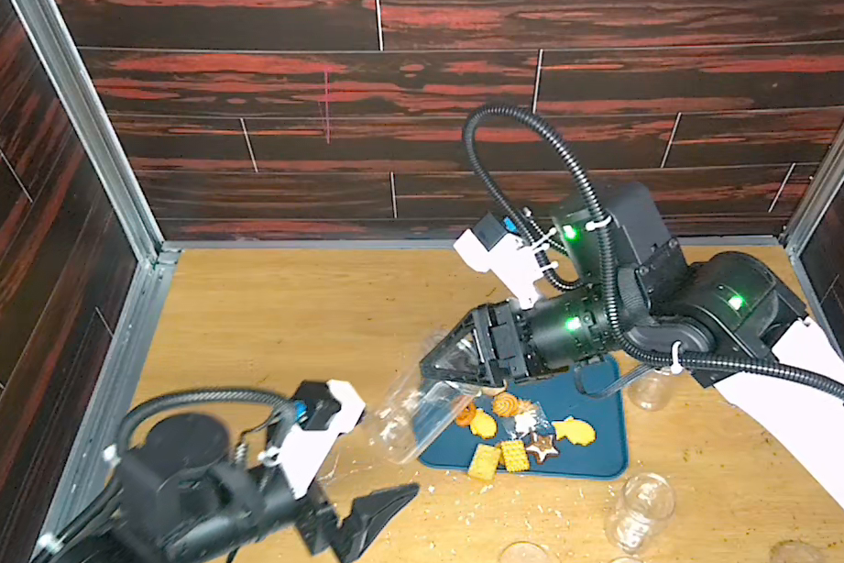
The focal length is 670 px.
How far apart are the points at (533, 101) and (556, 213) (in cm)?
58.3
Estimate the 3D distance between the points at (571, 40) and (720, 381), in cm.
64.3
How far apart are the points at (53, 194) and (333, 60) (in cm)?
44.8
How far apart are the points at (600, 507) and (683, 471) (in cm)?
13.3
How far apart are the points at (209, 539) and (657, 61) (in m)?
0.85
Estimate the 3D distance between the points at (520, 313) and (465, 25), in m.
0.54
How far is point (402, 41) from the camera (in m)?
0.94
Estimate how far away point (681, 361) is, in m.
0.44
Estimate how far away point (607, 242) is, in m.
0.46
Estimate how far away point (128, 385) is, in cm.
107.1
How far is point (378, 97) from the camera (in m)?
1.01
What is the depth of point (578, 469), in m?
0.95
